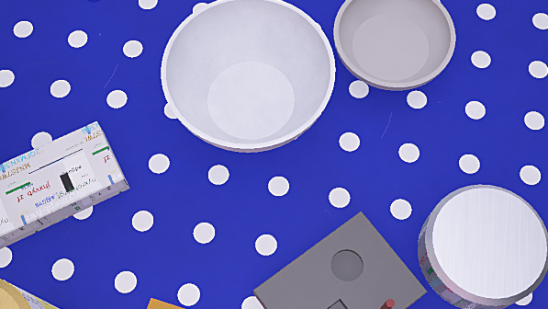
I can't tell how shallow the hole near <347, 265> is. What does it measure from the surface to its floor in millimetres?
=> Around 4 mm
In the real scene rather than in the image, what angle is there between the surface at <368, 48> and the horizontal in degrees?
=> Around 0°
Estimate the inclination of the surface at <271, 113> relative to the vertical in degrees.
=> Around 90°
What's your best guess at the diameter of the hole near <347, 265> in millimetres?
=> Around 23 mm
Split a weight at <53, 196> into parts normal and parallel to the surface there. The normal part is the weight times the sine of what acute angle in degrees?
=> Around 90°
